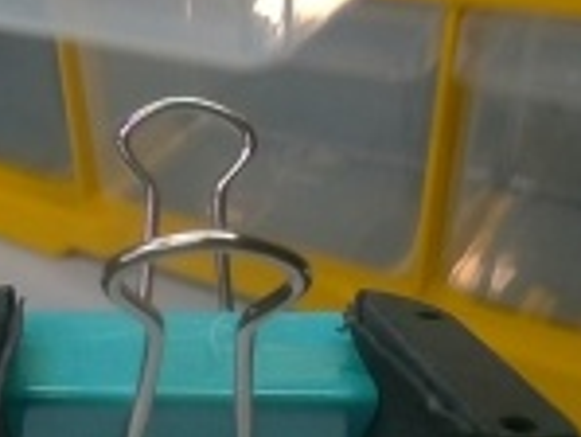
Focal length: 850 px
Q1. Could you estimate how far the spot at pixel x=512, y=142 is from the camera?
A1. 224 millimeters

Q2. Quick one: the held clip near x=181, y=415 nearer the lens than the spot at pixel x=25, y=251? True or false?
A2. True

Q3. depth of the spot at pixel x=60, y=64
A3. 273 millimeters

Q4. From the camera, how far is the spot at pixel x=52, y=345?
A4. 93 millimeters

Q5. camera distance: the spot at pixel x=130, y=181 less than the spot at pixel x=419, y=72? True or false?
A5. False

Q6. I'm wondering how far the spot at pixel x=60, y=64 is from the held clip near x=181, y=415.
A6. 210 millimeters

